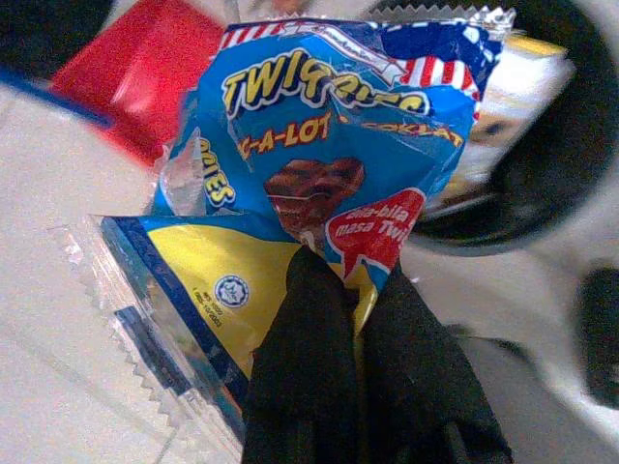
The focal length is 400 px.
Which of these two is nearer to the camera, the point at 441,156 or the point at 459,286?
the point at 441,156

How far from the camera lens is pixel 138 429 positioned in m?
0.649

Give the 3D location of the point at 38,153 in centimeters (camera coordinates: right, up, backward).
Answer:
(-46.5, 13.8, -66.3)

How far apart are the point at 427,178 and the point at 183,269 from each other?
0.213 ft

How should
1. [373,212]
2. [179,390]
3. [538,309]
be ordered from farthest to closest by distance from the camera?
[538,309] > [179,390] > [373,212]

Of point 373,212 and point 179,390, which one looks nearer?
point 373,212

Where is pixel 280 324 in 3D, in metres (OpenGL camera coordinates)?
(-0.005, -0.015, -0.064)

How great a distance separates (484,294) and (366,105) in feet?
1.703

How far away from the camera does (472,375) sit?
6.1 centimetres

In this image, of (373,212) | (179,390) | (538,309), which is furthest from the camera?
(538,309)

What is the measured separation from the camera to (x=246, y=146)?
117mm

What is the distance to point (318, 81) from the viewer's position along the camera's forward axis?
11.1 centimetres

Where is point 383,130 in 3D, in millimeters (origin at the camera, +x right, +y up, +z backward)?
(17, 25, -97)

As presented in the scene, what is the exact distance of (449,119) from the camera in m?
0.097

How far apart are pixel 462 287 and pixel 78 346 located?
625 millimetres

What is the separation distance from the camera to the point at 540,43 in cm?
37.6

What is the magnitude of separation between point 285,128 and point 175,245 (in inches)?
1.74

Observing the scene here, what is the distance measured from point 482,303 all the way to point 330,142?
52.5 centimetres

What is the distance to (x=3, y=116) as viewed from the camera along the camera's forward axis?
2.205 feet

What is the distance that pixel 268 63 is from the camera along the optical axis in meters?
0.115

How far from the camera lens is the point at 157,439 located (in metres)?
0.645

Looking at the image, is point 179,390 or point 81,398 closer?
point 179,390

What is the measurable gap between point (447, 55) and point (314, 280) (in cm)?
7.6
